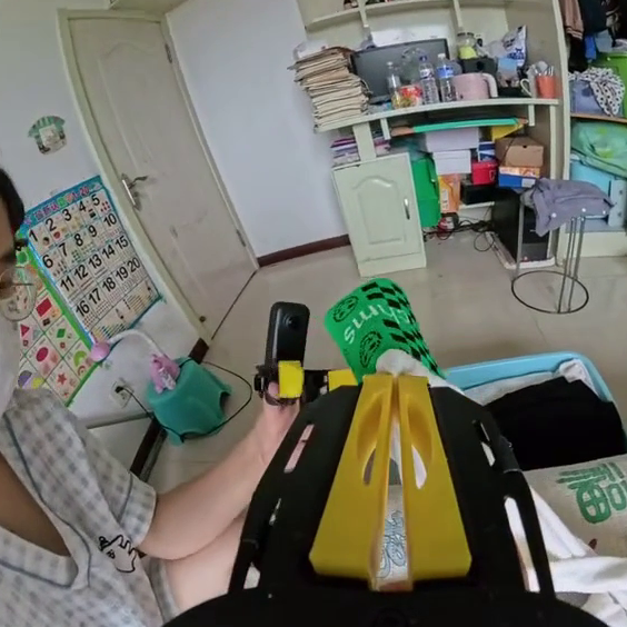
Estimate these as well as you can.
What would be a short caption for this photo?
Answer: Gripper holding a green item indoors
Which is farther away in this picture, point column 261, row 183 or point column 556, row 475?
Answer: I'd go with point column 261, row 183.
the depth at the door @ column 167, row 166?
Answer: It's about 2.18 m away.
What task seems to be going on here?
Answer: Someone seems to be using a gripper to sort or pack clothing by a light blue bin.
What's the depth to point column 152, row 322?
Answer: It's about 1.91 m away.
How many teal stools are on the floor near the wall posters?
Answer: One
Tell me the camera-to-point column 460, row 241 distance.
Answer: I'd estimate 2.31 m.
